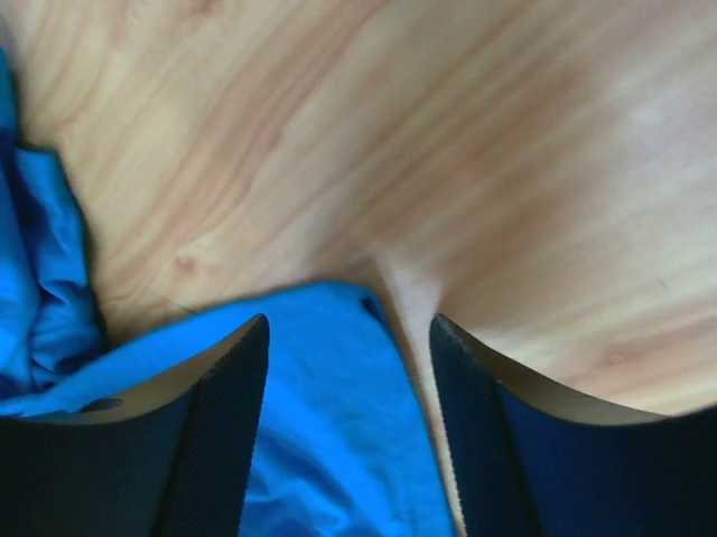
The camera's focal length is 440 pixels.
Q: Which one's further back, the surface at (573, 115) or the surface at (287, 497)?
A: The surface at (287, 497).
Q: Which one's further back, the surface at (312, 75) or the surface at (334, 226)?
A: The surface at (334, 226).
Q: What's the depth of the surface at (231, 515) in this frame?
A: 0.099 meters.
Q: Is the surface at (462, 457) more distant from the camera than 0.04 meters? Reply YES or NO.
A: YES.
Q: Guess how far the surface at (562, 207) is from the lens.
A: 0.118 meters.
Q: Estimate, in the real 3D scene, the distance from the surface at (312, 75) to the surface at (462, 457).
A: 0.111 meters.
